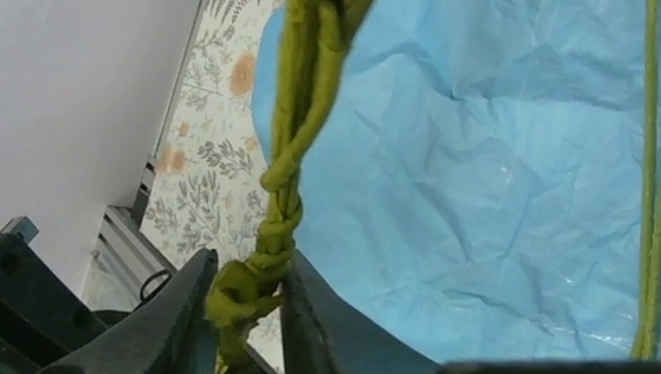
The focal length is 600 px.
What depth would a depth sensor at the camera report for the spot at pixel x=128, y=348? 3.2 inches
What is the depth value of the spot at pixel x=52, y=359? 7.7 inches
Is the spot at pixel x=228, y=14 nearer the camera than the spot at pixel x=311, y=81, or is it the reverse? the spot at pixel x=311, y=81
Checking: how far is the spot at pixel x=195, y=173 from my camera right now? 25.5 inches
